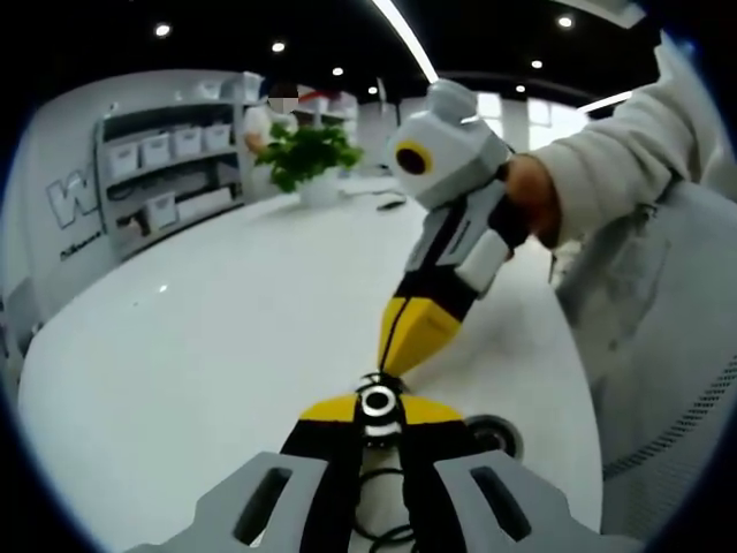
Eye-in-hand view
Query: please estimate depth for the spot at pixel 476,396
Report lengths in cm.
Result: 13.8
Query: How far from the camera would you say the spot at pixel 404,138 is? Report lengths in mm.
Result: 139
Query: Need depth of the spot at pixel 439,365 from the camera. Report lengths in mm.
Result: 167
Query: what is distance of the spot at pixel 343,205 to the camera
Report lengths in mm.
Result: 758
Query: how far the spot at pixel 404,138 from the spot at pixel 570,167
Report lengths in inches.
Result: 5.2
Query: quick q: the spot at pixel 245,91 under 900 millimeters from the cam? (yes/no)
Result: No.
